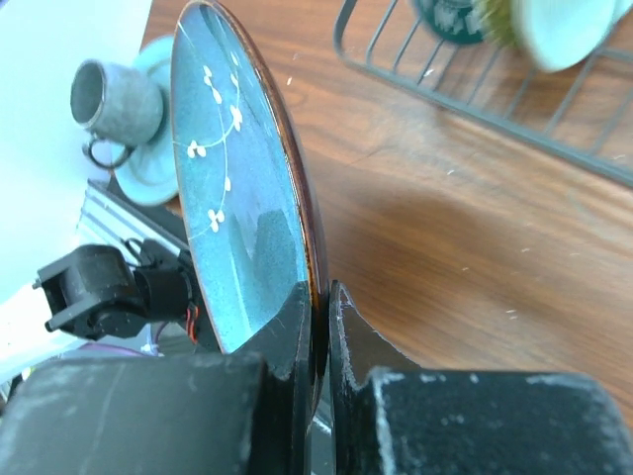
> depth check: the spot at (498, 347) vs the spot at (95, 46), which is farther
spot at (95, 46)
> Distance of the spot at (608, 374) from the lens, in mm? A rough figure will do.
253
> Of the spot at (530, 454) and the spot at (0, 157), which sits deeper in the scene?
spot at (0, 157)
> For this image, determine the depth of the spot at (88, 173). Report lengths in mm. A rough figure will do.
623
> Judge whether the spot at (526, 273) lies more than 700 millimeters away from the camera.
No
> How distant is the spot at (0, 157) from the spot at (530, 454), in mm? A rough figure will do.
689
